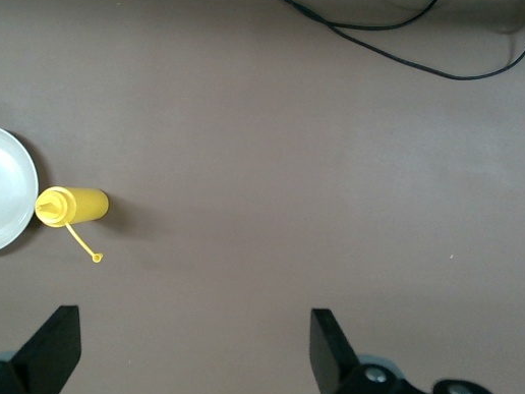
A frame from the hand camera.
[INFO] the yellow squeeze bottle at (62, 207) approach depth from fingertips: 291 millimeters
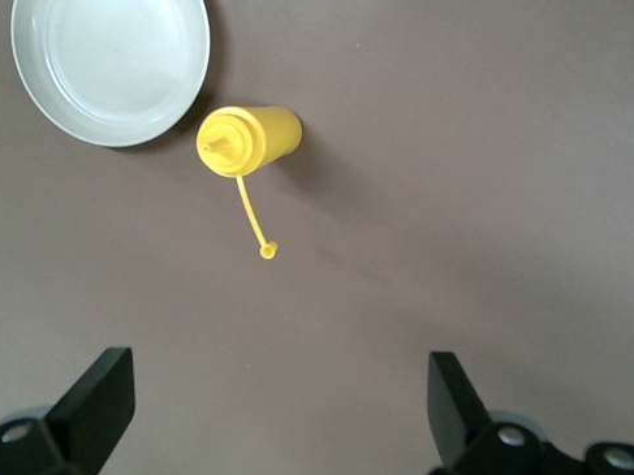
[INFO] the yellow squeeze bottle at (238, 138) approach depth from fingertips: 171 millimeters
